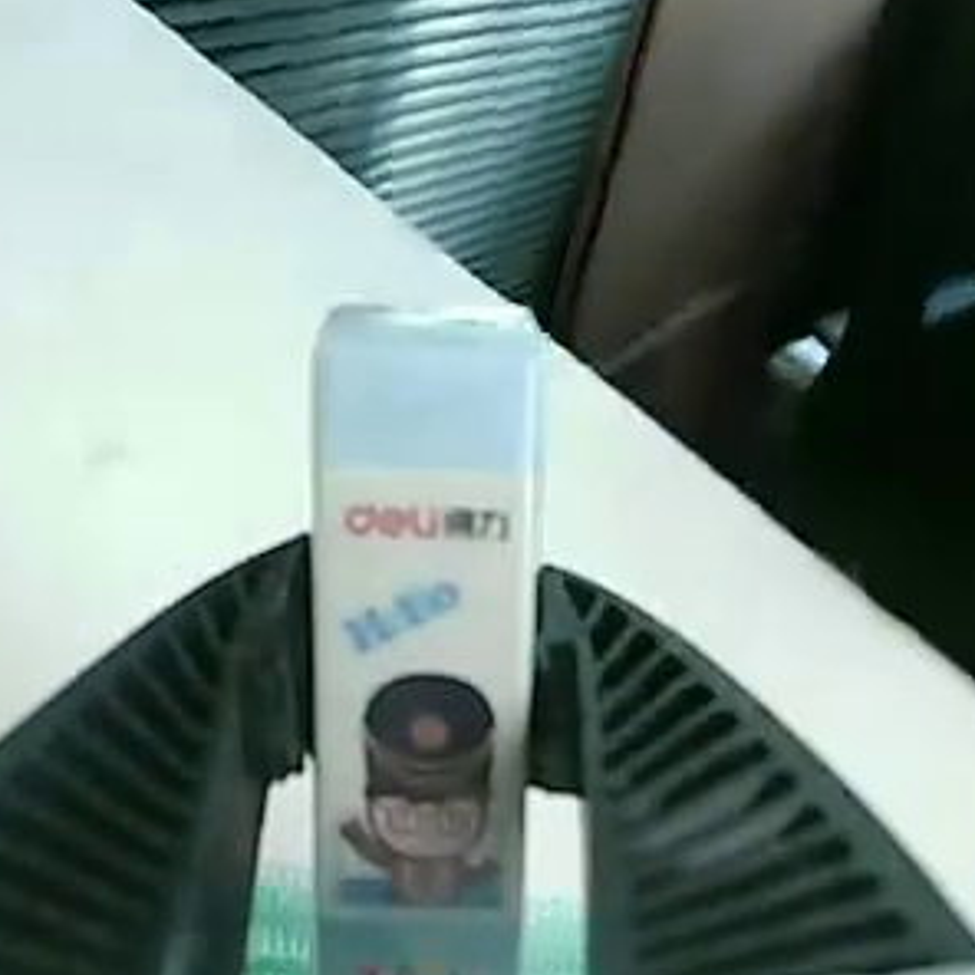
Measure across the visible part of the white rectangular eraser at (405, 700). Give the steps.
Actual span ~ 1.8 cm
Endpoints: (314, 699), (525, 702)
Span in the image = sqrt((525 - 314)**2 + (702 - 699)**2) = 211 px
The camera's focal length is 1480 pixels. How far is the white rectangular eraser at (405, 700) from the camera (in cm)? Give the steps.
Distance = focal length * actual span / span in the image = 1480 * 1.8 / 211 = 12.6 cm
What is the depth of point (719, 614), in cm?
52.8
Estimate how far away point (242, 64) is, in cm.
106.0
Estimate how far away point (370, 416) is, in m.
0.120
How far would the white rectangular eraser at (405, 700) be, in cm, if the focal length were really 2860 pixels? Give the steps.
Distance = focal length * actual span / span in the image = 2860 * 1.8 / 211 = 24.4 cm
